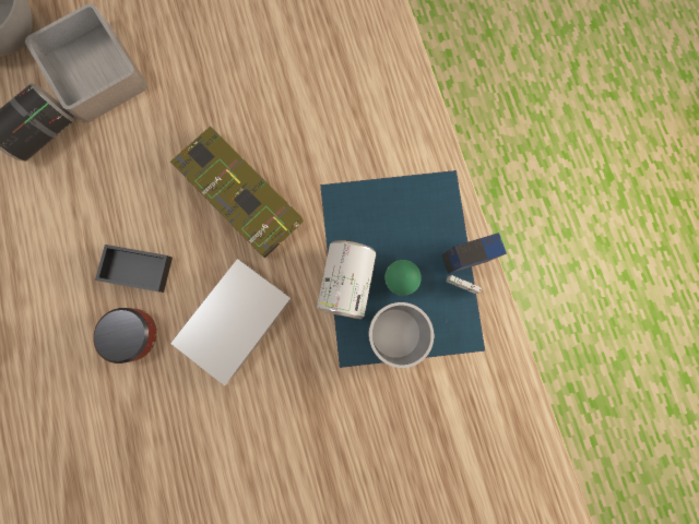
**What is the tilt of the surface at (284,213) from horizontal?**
0°

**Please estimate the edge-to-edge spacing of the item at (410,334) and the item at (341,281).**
1.3 centimetres

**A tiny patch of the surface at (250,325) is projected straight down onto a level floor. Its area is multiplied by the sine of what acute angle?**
90°

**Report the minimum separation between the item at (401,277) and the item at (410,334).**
1.5 centimetres

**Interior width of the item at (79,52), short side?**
11.9 centimetres

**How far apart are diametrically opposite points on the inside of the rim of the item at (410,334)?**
8.5 centimetres

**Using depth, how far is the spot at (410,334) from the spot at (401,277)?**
10.3 centimetres

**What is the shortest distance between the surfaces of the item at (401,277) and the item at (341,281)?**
2.1 centimetres

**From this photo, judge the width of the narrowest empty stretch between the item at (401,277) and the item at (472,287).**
4.7 centimetres

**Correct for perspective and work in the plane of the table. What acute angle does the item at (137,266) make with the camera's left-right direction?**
10°

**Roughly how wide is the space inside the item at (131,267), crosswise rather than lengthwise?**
4.9 centimetres

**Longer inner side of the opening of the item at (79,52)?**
14.6 centimetres

